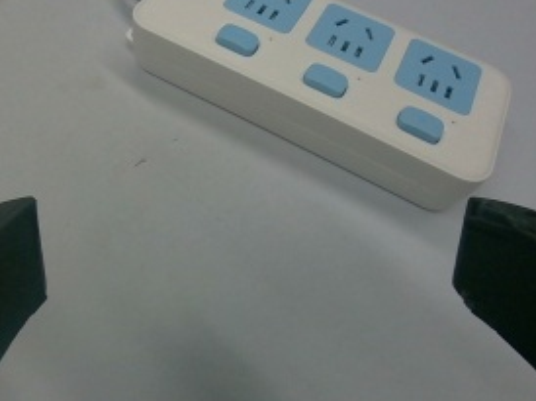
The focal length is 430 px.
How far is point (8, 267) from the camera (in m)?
0.077
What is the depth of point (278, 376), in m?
0.149
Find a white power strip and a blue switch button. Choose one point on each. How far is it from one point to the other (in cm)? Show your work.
White power strip: pixel (392, 104), depth ≈ 17.6 cm
Blue switch button: pixel (417, 122), depth ≈ 17.0 cm
Gap across the image ≈ 1.1 cm
Depth gap = 17.6 - 17.0 = 0.6 cm
Total distance = √(gap across the image² + depth gap²) = √(1.1² + 0.6²) = 1.3 cm
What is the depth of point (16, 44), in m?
0.214
